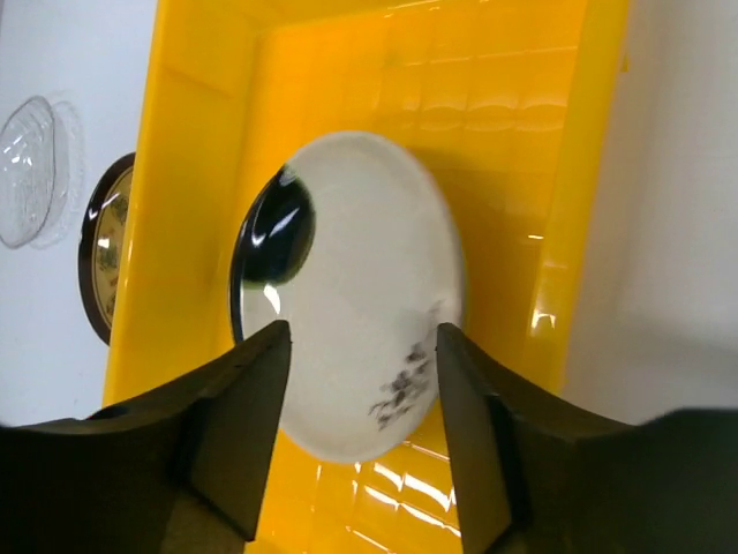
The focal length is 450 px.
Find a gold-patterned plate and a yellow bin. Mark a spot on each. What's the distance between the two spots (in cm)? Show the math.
Gold-patterned plate: at (104, 225), depth ≈ 37.7 cm
Yellow bin: at (492, 87), depth ≈ 21.0 cm
Difference in the image plane ≈ 28.8 cm
Depth difference = 37.7 − 21.0 = 16.7 cm
Straight-line distance = √(difference in the image plane² + depth difference²) = √(28.8² + 16.7²) = 33.3 cm
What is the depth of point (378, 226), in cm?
20.6
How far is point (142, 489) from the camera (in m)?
0.06
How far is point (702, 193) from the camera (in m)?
0.17
